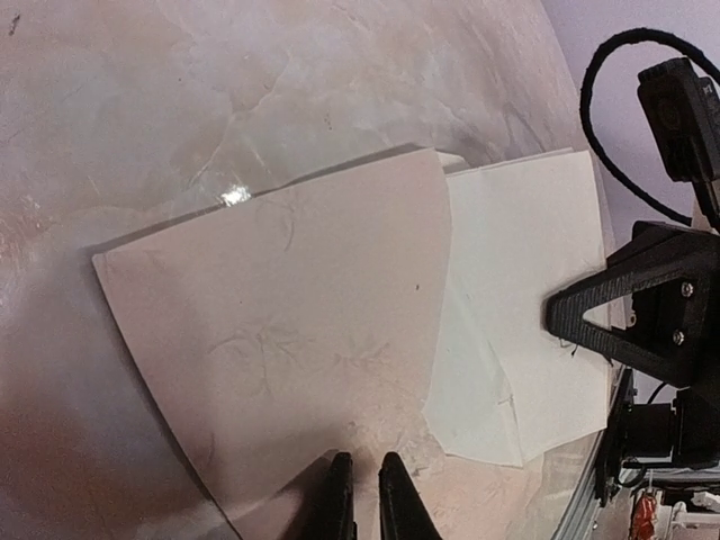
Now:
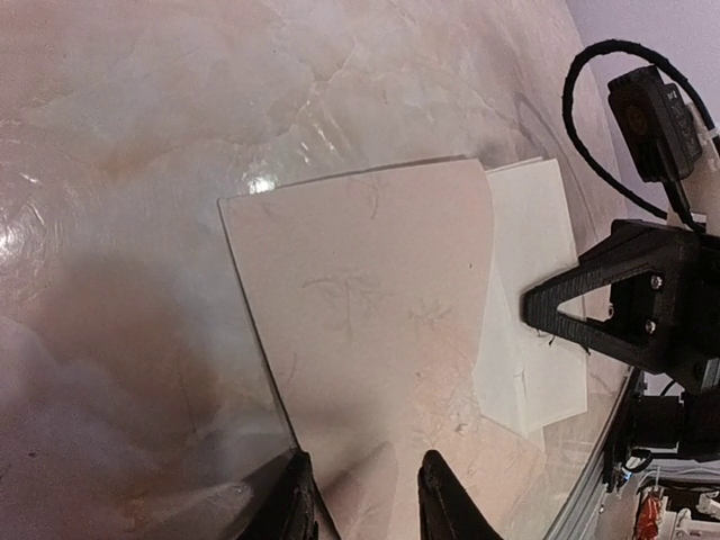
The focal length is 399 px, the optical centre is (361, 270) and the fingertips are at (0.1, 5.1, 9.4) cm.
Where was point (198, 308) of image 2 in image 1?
[93, 413]
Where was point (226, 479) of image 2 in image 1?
out of view
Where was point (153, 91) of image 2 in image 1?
[23, 154]
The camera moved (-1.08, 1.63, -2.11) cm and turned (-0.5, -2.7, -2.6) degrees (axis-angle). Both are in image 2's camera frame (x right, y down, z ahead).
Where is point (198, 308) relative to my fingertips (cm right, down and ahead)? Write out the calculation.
Match in image 1: (93, 413)
Lens distortion: too large to triangulate
Depth: about 8.2 cm
Right of the camera: about -3.6 cm
Down from the camera: about 0.8 cm
From the fingertips = (right, down, depth) - fingertips = (-3.6, 0.8, 8.2) - (0.1, 5.1, 9.4) = (-3.7, -4.3, -1.2) cm
Between the fingers? no
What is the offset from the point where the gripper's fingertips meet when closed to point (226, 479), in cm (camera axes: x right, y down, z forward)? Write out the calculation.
Match in image 1: out of view, so can't triangulate
Depth: about 8.2 cm
Right of the camera: about -3.2 cm
Down from the camera: about 5.0 cm
From the fingertips = (right, down, depth) - fingertips = (-3.2, 5.0, 8.2) - (0.1, 5.1, 9.4) = (-3.3, -0.1, -1.2) cm
Between the fingers? maybe
